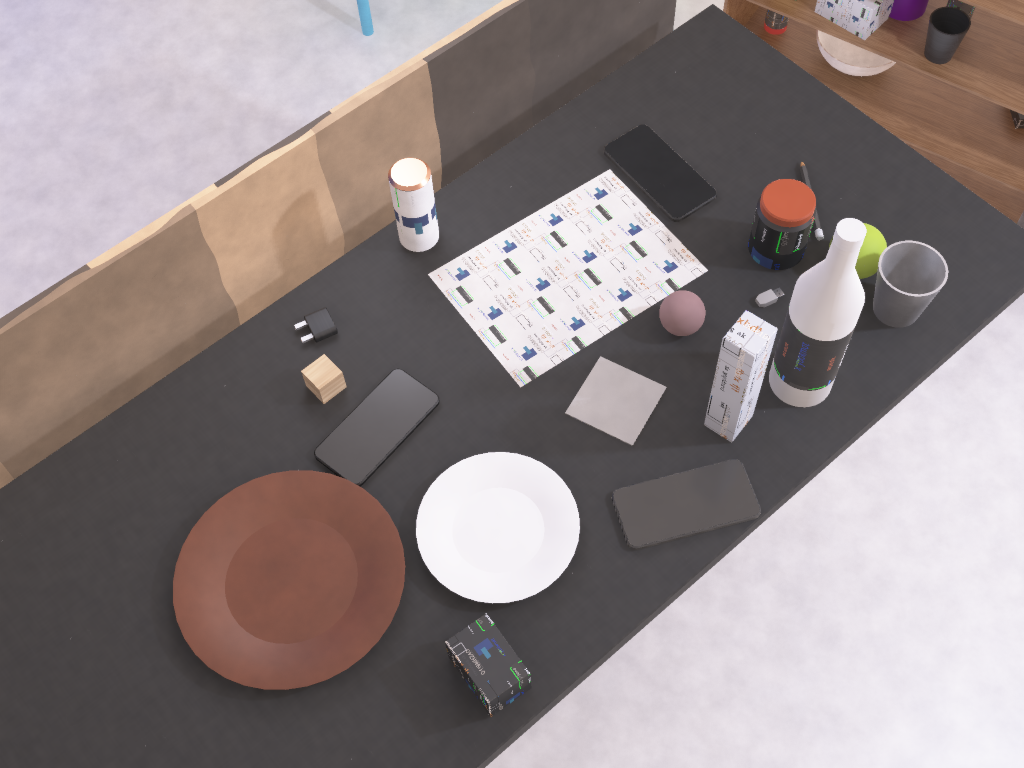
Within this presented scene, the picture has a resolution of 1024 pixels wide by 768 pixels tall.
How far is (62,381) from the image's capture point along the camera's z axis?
1.534 metres

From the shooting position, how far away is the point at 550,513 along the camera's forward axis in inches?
55.54

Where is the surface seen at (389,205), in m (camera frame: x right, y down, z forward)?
(-0.176, -0.256, 1.758)

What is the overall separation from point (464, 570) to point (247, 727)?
28.6 centimetres

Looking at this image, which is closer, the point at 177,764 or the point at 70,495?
the point at 177,764

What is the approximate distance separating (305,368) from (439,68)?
45.1cm

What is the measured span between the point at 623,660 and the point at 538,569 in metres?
0.877

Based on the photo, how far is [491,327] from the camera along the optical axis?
1551mm

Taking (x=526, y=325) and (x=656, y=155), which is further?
(x=656, y=155)

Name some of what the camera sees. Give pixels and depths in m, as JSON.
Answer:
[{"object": "phone", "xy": [685, 504], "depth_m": 1.411}, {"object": "plate", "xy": [288, 580], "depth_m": 1.384}]

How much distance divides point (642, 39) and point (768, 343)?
792 mm

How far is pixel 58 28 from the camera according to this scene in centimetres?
303.4

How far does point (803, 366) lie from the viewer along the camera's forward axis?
140.3 cm

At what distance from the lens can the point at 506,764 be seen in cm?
210.0

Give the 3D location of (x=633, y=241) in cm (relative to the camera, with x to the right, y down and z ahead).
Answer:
(16.0, -18.8, 161.2)

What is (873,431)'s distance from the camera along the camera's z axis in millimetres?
2400

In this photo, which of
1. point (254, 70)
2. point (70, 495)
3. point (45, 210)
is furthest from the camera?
point (254, 70)

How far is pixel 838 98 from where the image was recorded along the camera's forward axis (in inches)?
67.96
